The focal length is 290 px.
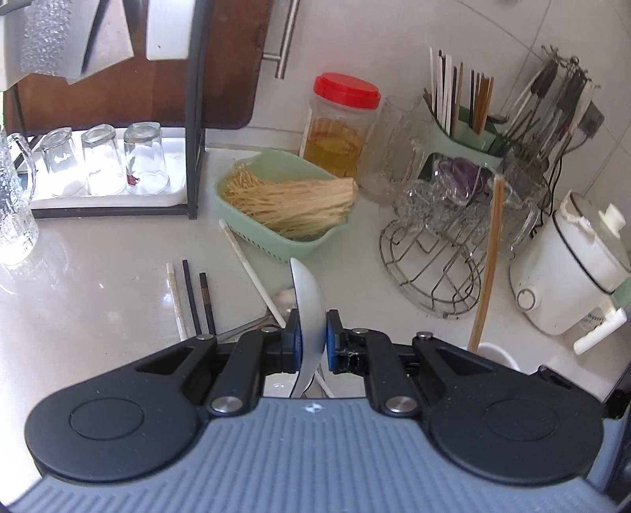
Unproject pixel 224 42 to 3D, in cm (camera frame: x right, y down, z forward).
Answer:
(-10.9, -24.7, 28.0)

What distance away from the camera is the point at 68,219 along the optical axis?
0.284 meters

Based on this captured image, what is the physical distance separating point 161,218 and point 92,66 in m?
0.206

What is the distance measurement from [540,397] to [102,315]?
1.052 ft

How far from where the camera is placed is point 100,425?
43 millimetres

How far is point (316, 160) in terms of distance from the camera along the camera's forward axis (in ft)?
1.302

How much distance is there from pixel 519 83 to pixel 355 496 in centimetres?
65.9

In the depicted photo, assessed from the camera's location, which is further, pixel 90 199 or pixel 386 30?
pixel 386 30

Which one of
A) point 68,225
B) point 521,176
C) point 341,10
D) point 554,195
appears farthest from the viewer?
point 554,195

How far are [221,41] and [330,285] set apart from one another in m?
0.322

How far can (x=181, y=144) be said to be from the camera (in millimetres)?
407

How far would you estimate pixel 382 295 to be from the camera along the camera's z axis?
339 millimetres

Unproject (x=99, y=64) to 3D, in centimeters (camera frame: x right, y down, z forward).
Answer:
(-21.7, -18.5, 19.3)

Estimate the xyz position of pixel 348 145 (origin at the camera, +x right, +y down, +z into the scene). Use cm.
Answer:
(4.6, -13.9, 38.1)

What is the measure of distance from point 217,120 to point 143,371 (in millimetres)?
340

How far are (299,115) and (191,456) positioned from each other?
1.546 ft

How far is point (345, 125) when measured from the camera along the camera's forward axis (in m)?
0.359

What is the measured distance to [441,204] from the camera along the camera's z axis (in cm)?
33.0

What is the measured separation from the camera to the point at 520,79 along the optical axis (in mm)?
403

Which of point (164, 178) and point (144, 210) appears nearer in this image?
point (144, 210)

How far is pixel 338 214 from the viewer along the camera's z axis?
29.5 cm

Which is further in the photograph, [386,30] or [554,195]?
[554,195]

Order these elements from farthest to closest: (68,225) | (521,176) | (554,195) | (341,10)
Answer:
(554,195), (521,176), (341,10), (68,225)
